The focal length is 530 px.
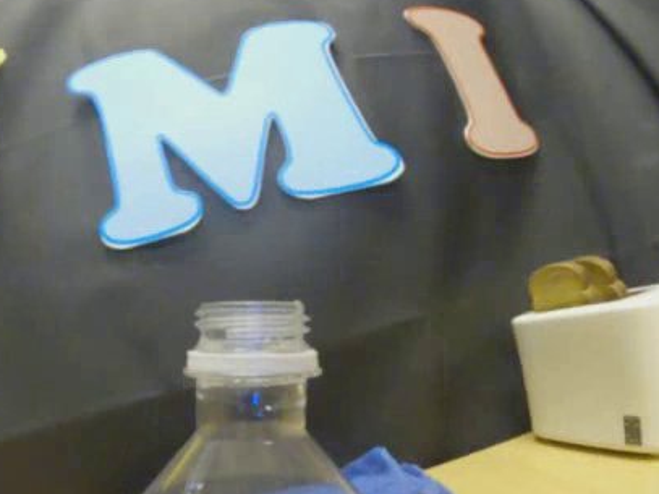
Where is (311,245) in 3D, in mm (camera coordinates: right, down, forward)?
(-21, -2, 610)

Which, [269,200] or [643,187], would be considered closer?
[269,200]

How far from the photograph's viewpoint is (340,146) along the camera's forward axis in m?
0.65

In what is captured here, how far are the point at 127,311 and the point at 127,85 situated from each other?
0.34 metres

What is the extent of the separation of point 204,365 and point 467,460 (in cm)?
57.3

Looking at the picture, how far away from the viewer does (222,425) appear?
11.1 centimetres

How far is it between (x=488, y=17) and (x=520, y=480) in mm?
800

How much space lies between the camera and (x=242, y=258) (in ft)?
1.93

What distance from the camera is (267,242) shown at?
599mm

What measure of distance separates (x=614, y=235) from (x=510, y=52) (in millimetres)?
369

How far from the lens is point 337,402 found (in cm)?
57.7

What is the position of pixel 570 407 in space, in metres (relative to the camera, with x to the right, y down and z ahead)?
(0.282, 0.186, 0.518)

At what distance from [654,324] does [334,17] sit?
62.1 cm

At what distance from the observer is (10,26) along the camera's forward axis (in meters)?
0.62

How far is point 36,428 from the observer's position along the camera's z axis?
1.615 feet

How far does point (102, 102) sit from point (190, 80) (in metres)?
0.12

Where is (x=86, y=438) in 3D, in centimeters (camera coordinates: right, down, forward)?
(-27.7, 24.1, 50.4)

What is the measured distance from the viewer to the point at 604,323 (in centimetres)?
45.9

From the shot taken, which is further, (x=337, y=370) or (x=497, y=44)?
(x=497, y=44)

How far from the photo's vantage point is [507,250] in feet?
2.24
